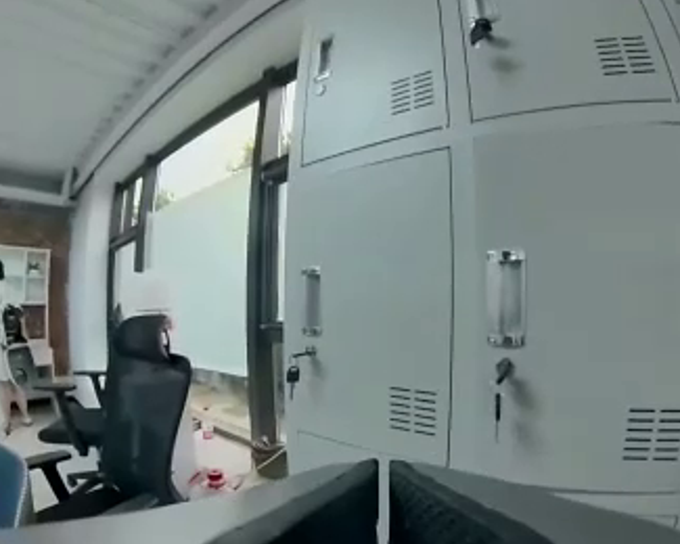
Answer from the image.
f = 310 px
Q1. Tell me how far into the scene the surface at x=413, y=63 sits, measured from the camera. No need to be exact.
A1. 44 centimetres or so.

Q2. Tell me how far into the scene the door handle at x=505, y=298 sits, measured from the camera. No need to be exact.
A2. 33 centimetres or so.

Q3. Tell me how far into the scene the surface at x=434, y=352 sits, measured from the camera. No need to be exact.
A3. 38 centimetres or so.

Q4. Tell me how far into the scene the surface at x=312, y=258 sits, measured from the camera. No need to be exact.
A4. 51 centimetres or so.

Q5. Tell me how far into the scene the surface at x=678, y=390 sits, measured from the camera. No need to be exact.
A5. 20 centimetres or so.

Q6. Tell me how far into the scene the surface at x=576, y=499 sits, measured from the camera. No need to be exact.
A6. 24 centimetres or so.

